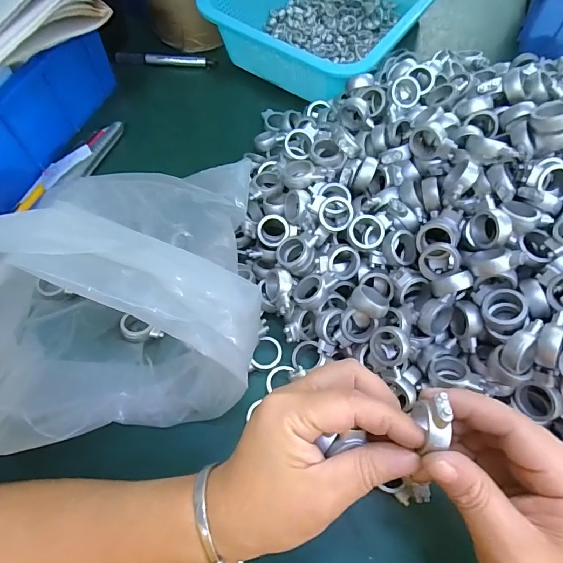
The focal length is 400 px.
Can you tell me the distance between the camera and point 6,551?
0.198m

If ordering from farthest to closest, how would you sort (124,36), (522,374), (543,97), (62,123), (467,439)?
(124,36), (62,123), (543,97), (522,374), (467,439)

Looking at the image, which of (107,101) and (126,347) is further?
(107,101)

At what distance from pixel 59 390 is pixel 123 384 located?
4.0 centimetres

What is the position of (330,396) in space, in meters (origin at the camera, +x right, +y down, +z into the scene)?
(0.024, 0.056, 0.196)

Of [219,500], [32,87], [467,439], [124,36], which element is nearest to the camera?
[219,500]

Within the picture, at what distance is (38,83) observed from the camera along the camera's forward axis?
33.3 cm

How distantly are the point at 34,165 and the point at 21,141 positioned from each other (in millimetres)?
27

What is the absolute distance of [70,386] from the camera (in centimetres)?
25.6

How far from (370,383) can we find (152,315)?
0.117 m

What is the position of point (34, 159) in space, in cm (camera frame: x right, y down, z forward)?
(-22.1, -10.9, 36.0)

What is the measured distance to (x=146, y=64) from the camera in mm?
439

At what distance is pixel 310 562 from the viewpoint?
25.5cm

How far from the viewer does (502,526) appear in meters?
0.179

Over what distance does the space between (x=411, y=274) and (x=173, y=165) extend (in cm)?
23.5

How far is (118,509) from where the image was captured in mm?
207

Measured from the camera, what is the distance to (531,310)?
0.256 meters

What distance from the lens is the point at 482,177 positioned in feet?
0.913

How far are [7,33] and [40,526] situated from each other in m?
0.316

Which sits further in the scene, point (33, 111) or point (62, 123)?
point (62, 123)

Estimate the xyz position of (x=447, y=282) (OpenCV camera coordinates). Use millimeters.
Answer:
(109, 1, 264)

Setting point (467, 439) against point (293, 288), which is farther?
point (293, 288)

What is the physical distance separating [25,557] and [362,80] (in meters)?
0.397
